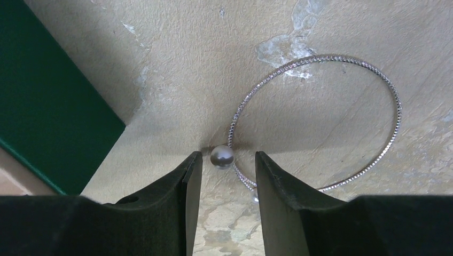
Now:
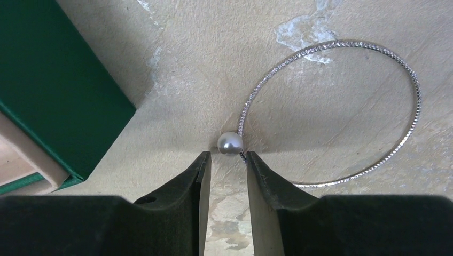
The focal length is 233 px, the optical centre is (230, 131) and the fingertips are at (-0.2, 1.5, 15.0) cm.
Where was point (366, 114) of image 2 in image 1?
[347, 124]
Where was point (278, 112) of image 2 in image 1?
[263, 124]
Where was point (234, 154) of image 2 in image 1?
[223, 165]
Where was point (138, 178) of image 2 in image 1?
[129, 191]
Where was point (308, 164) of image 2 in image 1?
[295, 173]
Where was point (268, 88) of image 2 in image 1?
[253, 102]
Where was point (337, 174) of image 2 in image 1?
[323, 181]
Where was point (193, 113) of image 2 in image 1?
[181, 128]
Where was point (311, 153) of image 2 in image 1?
[297, 162]
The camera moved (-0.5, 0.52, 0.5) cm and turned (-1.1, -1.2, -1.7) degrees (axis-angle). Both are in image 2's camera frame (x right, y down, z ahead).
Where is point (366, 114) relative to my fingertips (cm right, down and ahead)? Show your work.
Same point in image 1: (347, 124)
Lens distortion: small
With the camera's turn undone = (347, 124) rotated by (1.1, 1.2, 1.7) degrees = (353, 123)
Parallax in x = 353 − 366 = -13 px
Pixels from centre = 353 − 230 = 123 px
Depth = (focal length × move right − pixels from centre × move ahead) ÷ parallax = (233 × (-0.5) − 123 × 0.5) ÷ (-13) = (-116.5 − 61.5) ÷ (-13) = -178 ÷ (-13) = 13.7 cm
Right of the camera = (x − centre x) × depth ÷ focal length = (366 − 230) × 13.7 ÷ 233 = 8.0 cm
Down from the camera = (y − centre y) × depth ÷ focal length = (114 − 131) × 13.7 ÷ 233 = -1.0 cm
From the fingertips = (right, down, depth) − fingertips = (8.0, -1.0, 13.7) − (-0.2, 1.5, 15.0) = (8.2, -2.5, -1.3) cm
If I closed now, would that point be between the fingertips? no
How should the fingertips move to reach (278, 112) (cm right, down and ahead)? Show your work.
Same point in image 1: (263, 124)
Lens distortion: small
With the camera's turn undone = (263, 124) rotated by (1.1, 1.2, 1.7) degrees = (268, 121)
Parallax in x = 268 − 278 = -10 px
Pixels from centre = 268 − 230 = 38 px
Depth = (focal length × move right − pixels from centre × move ahead) ÷ parallax = (233 × (-0.5) − 38 × 0.5) ÷ (-10) = (-116.5 − 19) ÷ (-10) = -135.5 ÷ (-10) = 13.6 cm
Right of the camera = (x − centre x) × depth ÷ focal length = (278 − 230) × 13.6 ÷ 233 = 2.8 cm
Down from the camera = (y − centre y) × depth ÷ focal length = (112 − 131) × 13.6 ÷ 233 = -1.1 cm
From the fingertips = (right, down, depth) − fingertips = (2.8, -1.1, 13.6) − (-0.2, 1.5, 15.0) = (3.0, -2.6, -1.4) cm
If I closed now, would that point be between the fingertips? no
